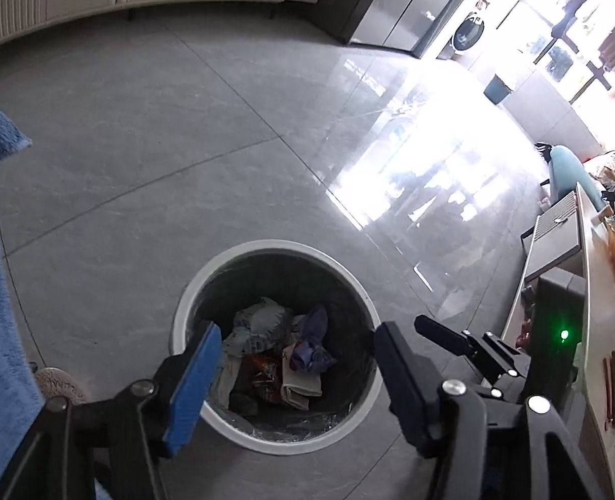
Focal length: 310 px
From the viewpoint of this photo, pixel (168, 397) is 6.7 cm away.
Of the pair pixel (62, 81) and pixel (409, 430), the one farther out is pixel (62, 81).
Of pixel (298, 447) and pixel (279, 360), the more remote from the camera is pixel (279, 360).
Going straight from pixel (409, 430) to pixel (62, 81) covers 118.0 cm.
